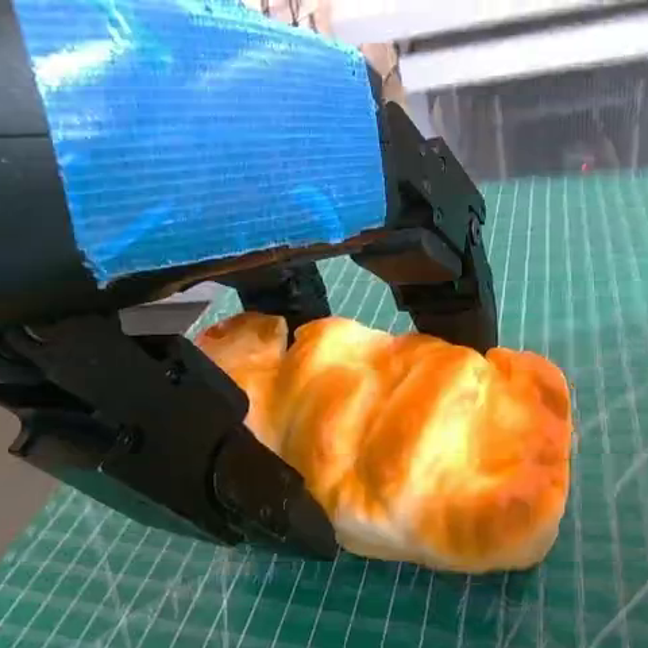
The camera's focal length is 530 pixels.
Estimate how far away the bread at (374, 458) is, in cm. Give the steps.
True span ~ 5.6 cm
Edge pixels: (357, 553), (397, 336)
Span in pixels = sqrt((397 - 357)**2 + (553 - 336)**2) = 221 px
Distance = focal length * true span / span in pixels = 530 * 5.6 / 221 = 13.4 cm
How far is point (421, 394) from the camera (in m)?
0.130
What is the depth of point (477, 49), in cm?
81.1
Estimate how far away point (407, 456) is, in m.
0.122
